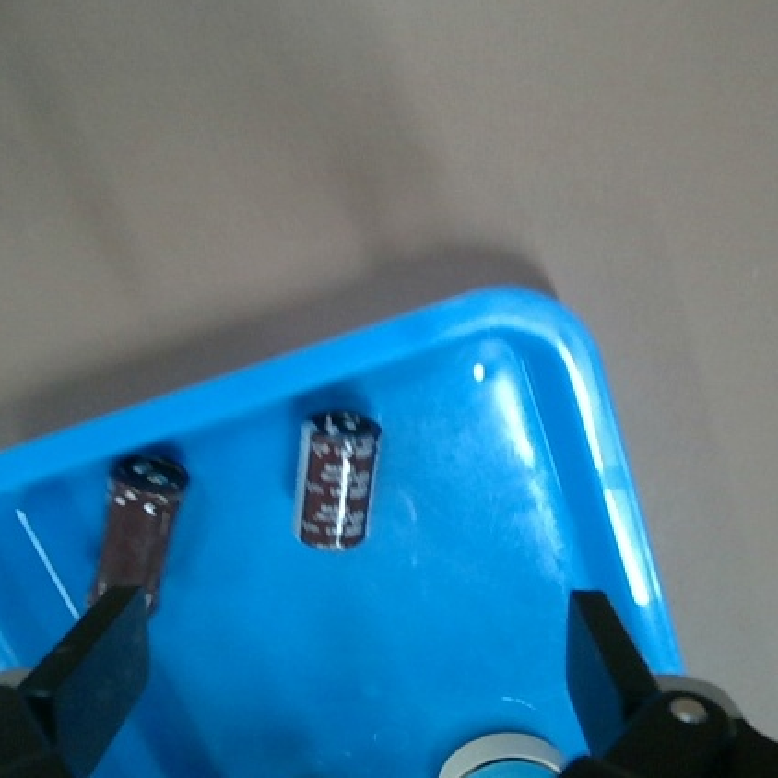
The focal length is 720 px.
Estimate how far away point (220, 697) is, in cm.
31.2
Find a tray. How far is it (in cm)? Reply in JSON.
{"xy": [308, 664], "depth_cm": 30.8}
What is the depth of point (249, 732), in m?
0.317
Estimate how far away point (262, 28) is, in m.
0.243
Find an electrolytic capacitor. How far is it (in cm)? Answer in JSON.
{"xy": [148, 487], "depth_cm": 26.2}
